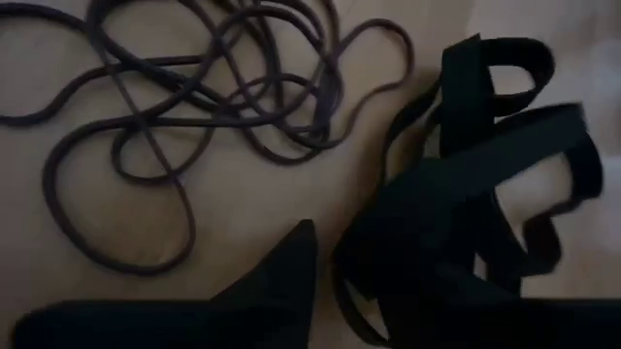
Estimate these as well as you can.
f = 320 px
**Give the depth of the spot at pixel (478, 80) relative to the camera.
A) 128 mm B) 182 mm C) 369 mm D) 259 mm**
A

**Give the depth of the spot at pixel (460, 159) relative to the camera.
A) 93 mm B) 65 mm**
A

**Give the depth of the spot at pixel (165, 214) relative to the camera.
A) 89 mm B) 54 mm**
A

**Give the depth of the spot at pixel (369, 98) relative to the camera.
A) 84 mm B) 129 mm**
B

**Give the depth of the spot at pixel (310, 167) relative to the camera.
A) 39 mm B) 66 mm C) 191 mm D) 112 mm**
D

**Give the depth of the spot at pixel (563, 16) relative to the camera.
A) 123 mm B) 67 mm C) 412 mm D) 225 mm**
D

